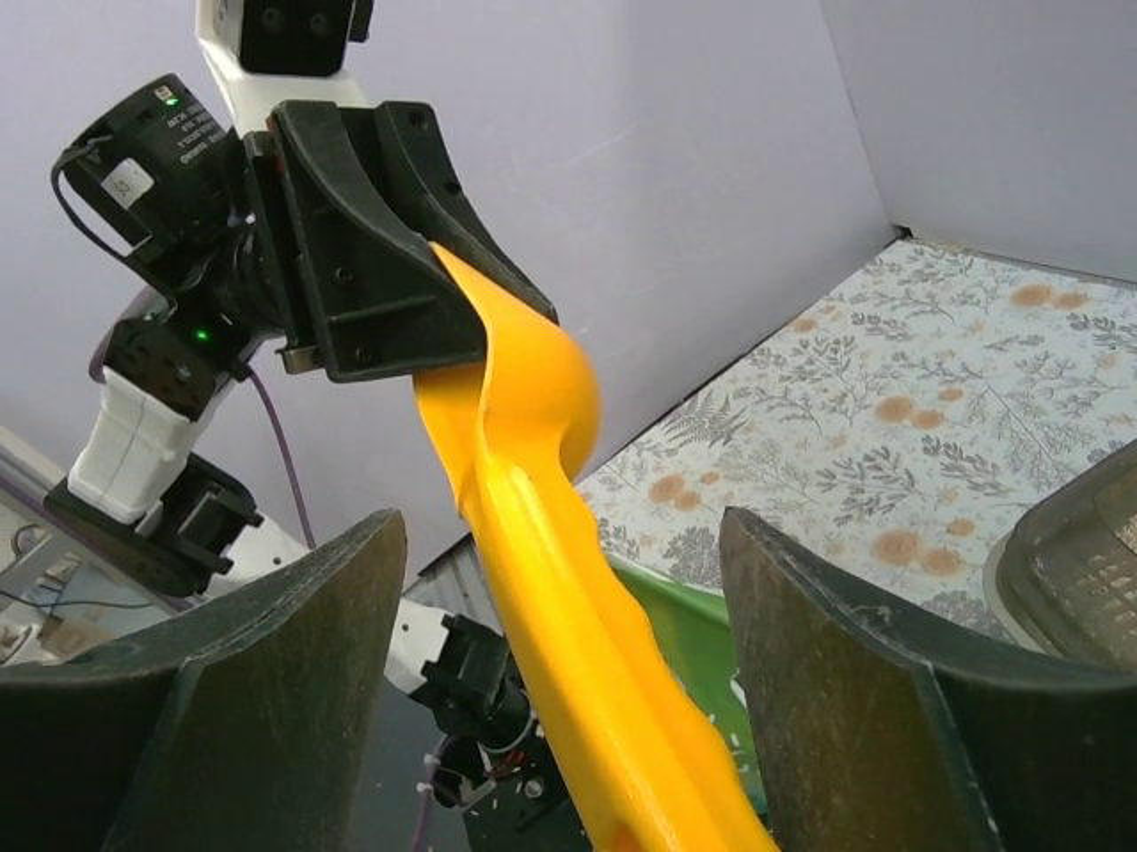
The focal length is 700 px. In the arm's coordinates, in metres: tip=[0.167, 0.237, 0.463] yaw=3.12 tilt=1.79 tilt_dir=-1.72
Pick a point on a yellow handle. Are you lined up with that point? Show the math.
Yellow handle: at (645, 764)
Spot straight below the gripper: (562, 523)
Gap right in the picture ≈ 0.010 m
Gap up in the picture ≈ -0.053 m
Picture right, in the arm's axes = (cos(yaw), sin(yaw)) = (cos(3.12), sin(3.12)) = (-1.000, 0.022)
Picture up, in the arm's axes = (-sin(yaw), cos(yaw)) = (-0.022, -1.000)
Move = gap right × picture right + gap up × picture up = 0.010 × (-1.000, 0.022) + (-0.053) × (-0.022, -1.000) = (-0.009, 0.053) m
Target = tip + move = (0.167, 0.237) + (-0.009, 0.053) = (0.158, 0.290) m
Distance to move = √((-0.009)² + 0.053²) = 0.054 m
Lined up (within 0.02 m)? 0.054 ≥ 0.02, so no
